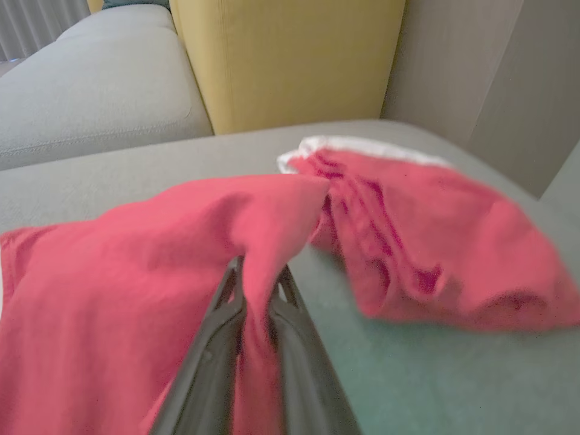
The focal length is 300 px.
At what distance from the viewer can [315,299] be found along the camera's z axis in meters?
0.191

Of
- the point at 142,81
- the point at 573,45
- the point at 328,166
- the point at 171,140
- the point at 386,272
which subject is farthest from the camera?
the point at 142,81

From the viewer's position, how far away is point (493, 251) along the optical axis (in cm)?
18.2

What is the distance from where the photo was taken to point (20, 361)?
0.103m

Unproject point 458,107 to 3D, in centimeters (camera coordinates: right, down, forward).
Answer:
(22.8, -14.9, 44.4)

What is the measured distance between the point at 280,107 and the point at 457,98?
0.251 metres

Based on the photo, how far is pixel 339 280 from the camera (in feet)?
0.670

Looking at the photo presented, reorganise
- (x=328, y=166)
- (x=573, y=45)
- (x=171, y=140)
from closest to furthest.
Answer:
(x=328, y=166), (x=573, y=45), (x=171, y=140)

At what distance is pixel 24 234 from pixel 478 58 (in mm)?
510

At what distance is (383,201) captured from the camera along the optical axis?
0.574 feet

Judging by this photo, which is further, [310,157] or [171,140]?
[171,140]

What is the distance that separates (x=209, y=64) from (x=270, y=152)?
259 mm

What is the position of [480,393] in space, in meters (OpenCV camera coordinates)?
(0.097, 0.090, 0.154)

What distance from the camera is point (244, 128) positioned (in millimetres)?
521

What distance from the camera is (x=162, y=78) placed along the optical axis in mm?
663

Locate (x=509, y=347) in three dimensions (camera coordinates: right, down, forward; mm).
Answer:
(124, 73, 175)

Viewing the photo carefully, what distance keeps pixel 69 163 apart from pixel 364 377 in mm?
367

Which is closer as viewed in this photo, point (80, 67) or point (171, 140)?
point (171, 140)

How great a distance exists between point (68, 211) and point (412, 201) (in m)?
0.269

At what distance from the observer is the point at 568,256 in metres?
0.234

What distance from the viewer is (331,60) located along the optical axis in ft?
1.604

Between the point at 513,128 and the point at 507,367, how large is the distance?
0.361 m

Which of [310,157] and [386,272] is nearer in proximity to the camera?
[386,272]
